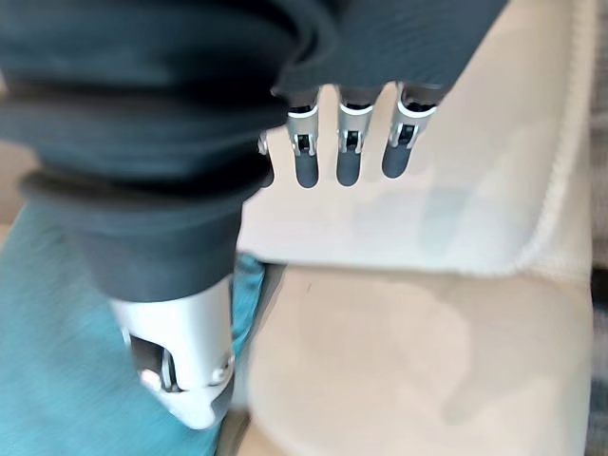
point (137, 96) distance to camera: 1.7in.
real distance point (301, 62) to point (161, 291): 2.3in.
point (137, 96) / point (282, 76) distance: 1.3in.
